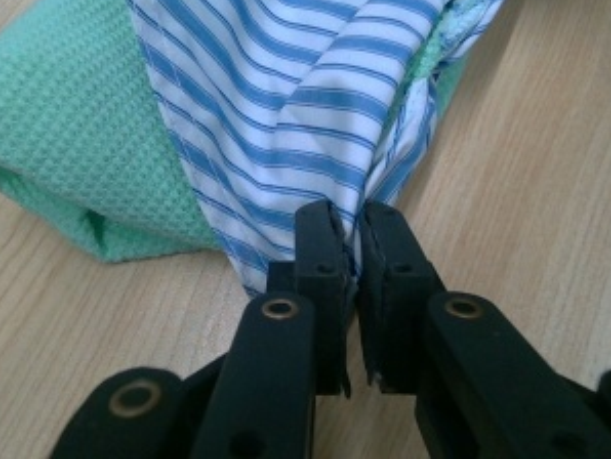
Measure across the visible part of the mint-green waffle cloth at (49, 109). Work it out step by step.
Real size ≈ 6.4 cm
Endpoints: (17, 19), (104, 260)
Apparent size = √((104 - 17)² + (260 - 19)²) = 256 px
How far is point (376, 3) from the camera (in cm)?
10.4
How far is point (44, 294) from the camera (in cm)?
12.2
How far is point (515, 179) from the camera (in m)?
0.124
